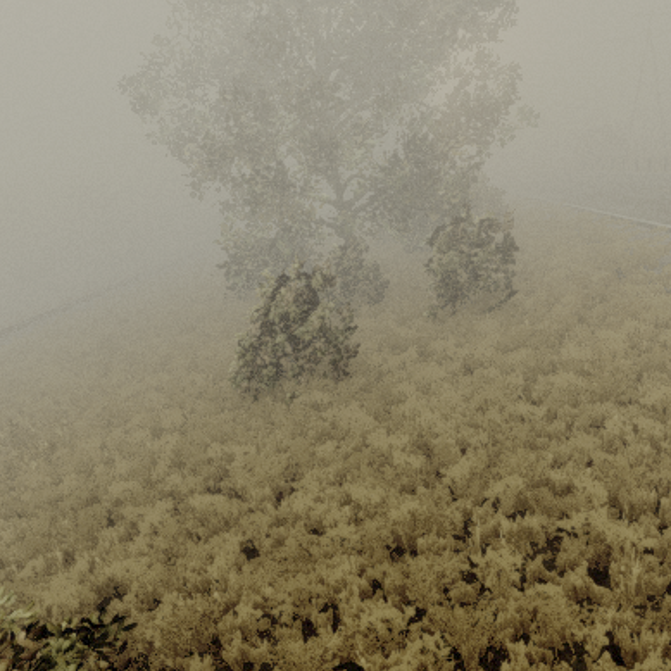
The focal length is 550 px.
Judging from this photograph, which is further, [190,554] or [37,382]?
[37,382]

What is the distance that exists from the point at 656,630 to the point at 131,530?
25.8ft

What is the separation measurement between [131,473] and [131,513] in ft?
5.77

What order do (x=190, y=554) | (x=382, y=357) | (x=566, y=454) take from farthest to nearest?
(x=382, y=357) > (x=566, y=454) > (x=190, y=554)

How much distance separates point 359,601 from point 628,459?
15.7 ft

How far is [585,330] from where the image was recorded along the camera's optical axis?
1329cm

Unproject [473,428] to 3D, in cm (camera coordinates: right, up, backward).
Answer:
(251, -175, -1007)

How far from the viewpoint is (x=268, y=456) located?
35.7 feet

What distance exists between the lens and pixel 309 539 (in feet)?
24.0

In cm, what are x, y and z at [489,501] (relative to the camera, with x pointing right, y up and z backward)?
(216, -237, -766)

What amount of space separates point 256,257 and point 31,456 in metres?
12.1

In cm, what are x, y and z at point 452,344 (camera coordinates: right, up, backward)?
(301, -31, -1453)

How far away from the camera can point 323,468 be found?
382 inches

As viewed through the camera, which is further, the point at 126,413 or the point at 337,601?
the point at 126,413

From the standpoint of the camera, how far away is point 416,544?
24.6 ft

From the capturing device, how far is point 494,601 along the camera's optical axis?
19.8ft

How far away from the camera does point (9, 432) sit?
15816 millimetres

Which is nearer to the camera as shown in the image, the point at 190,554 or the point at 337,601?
the point at 337,601

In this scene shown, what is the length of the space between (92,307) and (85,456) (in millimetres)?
33451

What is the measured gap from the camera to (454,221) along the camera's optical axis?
17113 millimetres

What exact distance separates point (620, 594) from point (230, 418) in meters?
8.41

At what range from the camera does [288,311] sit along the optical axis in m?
13.1

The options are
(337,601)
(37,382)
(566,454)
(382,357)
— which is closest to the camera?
(337,601)
